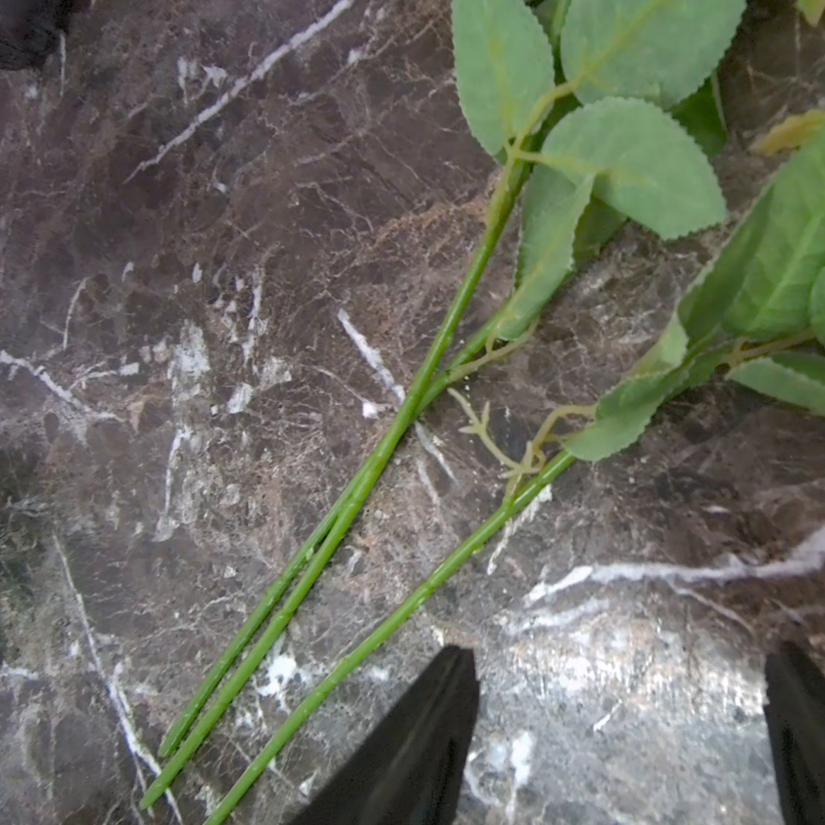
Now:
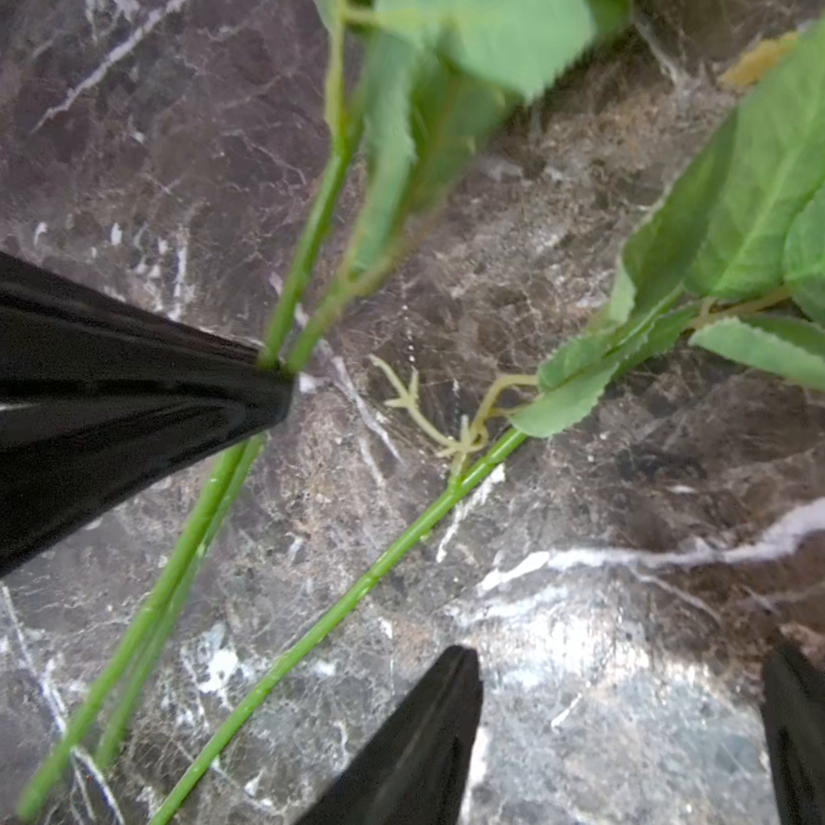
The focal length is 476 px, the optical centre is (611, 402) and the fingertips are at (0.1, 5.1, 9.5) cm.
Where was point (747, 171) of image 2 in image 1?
[779, 232]
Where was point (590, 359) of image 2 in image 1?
[645, 395]
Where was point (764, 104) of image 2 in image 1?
[793, 176]
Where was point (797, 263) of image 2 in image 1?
[822, 308]
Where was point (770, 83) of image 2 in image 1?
[798, 159]
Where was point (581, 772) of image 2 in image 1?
[621, 775]
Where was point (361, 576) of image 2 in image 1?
[417, 587]
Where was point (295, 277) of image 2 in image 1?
[361, 313]
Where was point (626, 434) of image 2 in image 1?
[664, 458]
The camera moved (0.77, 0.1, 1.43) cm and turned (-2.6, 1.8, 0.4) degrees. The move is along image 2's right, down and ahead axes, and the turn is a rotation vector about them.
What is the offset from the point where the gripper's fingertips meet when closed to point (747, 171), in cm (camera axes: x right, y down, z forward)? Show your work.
Same point in image 1: (779, 232)
Lens distortion: small
With the camera's turn undone = (779, 232) rotated by (2.6, -1.8, -0.4) degrees = (764, 208)
Disparity in y = 208 - 171 = 37 px
Pixels from centre = 208 - 402 = -194 px
Depth = (focal length * move down - pixels from centre * move ahead) / disparity = (476 * 0.1 - (-194) * 1.43) / 37 = (47.6 - (-277.42)) / 37 = 325.02 / 37 = 8.8 cm
Right of the camera: about 2.5 cm
Down from the camera: about -4.0 cm
From the fingertips = (right, down, depth) - fingertips = (2.5, -4.0, 8.8) - (0.1, 5.1, 9.5) = (2.4, -9.1, -0.7) cm
Between the fingers? no
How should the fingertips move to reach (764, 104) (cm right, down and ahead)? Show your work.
Same point in image 1: (793, 176)
Lens distortion: small
With the camera's turn undone = (793, 176) rotated by (2.6, -1.8, -0.4) degrees = (778, 150)
Disparity in y = 150 - 104 = 46 px
Pixels from centre = 150 - 402 = -252 px
Depth = (focal length * move down - pixels from centre * move ahead) / disparity = (476 * 0.1 - (-252) * 1.43) / 46 = (47.6 - (-360.36)) / 46 = 407.96 / 46 = 8.9 cm
Right of the camera: about 2.9 cm
Down from the camera: about -5.2 cm
From the fingertips = (right, down, depth) - fingertips = (2.9, -5.2, 8.9) - (0.1, 5.1, 9.5) = (2.8, -10.3, -0.6) cm
Between the fingers? no
